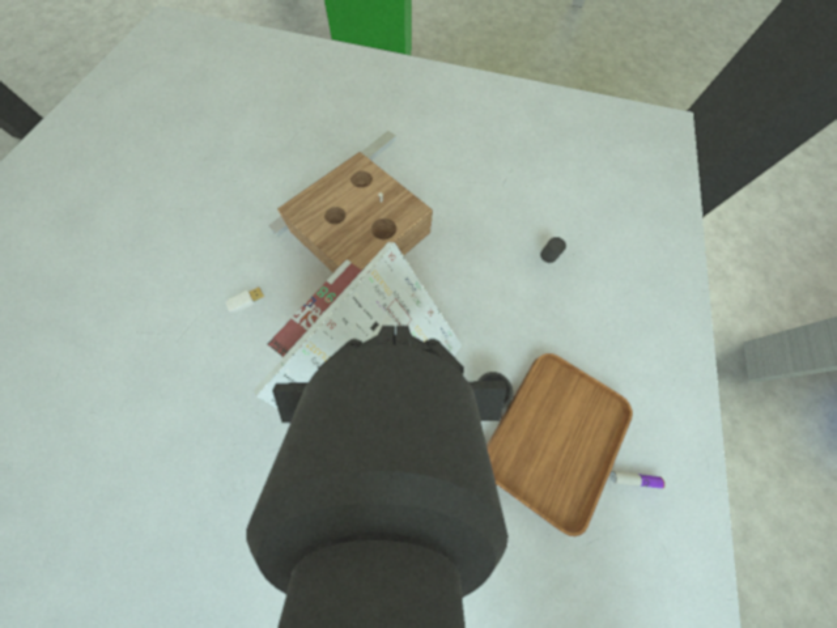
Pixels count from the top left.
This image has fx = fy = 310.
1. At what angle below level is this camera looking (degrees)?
69
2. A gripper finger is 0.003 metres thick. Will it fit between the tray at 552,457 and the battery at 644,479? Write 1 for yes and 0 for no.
1
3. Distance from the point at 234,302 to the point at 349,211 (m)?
0.158
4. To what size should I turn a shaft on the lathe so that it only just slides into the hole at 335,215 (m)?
0.023
